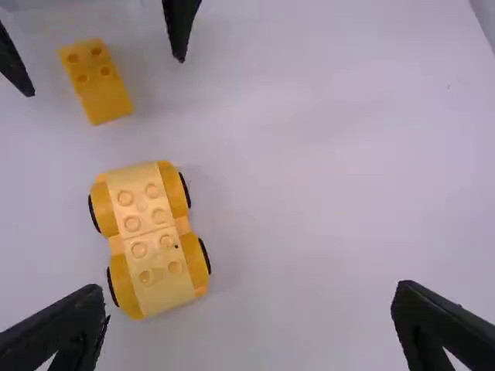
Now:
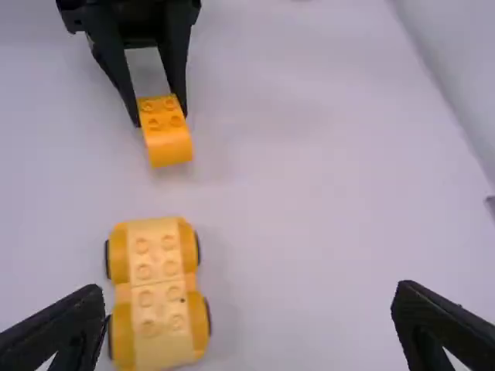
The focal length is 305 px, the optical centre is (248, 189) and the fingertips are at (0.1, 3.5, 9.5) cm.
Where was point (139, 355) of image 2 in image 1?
[141, 302]
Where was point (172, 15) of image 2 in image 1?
out of view
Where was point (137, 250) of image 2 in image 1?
[121, 203]
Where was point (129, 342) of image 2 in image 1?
[130, 291]
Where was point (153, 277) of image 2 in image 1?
[143, 228]
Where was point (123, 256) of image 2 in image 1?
[108, 210]
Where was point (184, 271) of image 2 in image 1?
[174, 217]
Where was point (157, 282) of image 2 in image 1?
[148, 232]
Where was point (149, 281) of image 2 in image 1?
[140, 232]
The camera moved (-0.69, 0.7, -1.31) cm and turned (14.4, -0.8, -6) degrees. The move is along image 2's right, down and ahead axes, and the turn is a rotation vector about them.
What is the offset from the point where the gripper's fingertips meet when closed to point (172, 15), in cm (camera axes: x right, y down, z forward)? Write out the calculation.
Match in image 1: out of view, so can't triangulate
Depth by eye ≈ 21.0 cm
Right of the camera ≈ -5.3 cm
Down from the camera ≈ -12.2 cm
Offset = (right, down, depth) - fingertips = (-5.3, -12.2, 21.0) - (0.1, 3.5, 9.5) = (-5.4, -15.7, 11.5) cm
Between the fingers? no
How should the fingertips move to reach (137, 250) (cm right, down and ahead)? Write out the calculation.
Match in image 1: (121, 203)
Lens distortion: small
Corrected for the turn = (121, 203) rotated by (-14.4, 0.8, 6) degrees = (116, 268)
Parallax in x = 116 - 137 = -21 px
Pixels from centre = 116 - 248 = -132 px
Depth = (focal length · move right - pixels from centre · move ahead) / parallax = (305 · (-0.69) - (-132) · (-1.31)) / (-21) = (-210.45 - 172.92) / (-21) = -383.37 / (-21) = 18.3 cm
Right of the camera = (x - centre x) · depth / focal length = (137 - 248) · 18.3 / 305 = -6.7 cm
Down from the camera = (y - centre y) · depth / focal length = (250 - 189) · 18.3 / 305 = 3.7 cm
Offset = (right, down, depth) - fingertips = (-6.7, 3.7, 18.3) - (0.1, 3.5, 9.5) = (-6.8, 0.2, 8.8) cm
Between the fingers? no
